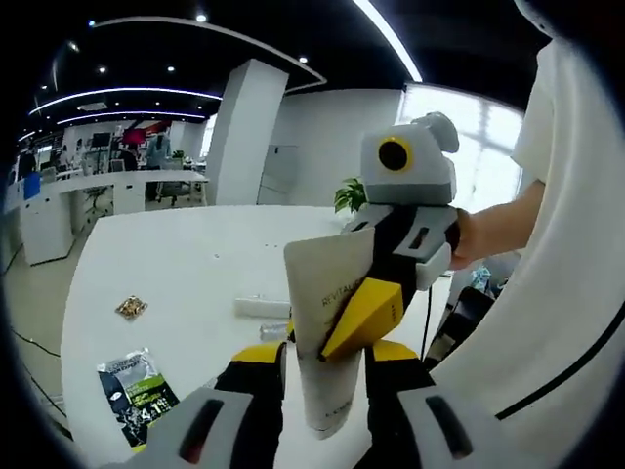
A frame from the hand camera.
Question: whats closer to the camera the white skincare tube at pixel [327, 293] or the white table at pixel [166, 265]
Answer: The white skincare tube

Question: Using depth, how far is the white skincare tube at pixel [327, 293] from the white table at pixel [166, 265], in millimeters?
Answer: 552mm

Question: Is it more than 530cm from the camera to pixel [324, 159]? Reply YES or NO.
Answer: NO

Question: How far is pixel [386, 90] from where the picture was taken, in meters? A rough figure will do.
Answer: 2.19m

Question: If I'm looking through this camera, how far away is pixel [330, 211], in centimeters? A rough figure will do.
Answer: 163cm

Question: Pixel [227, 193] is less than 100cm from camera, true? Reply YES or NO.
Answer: NO

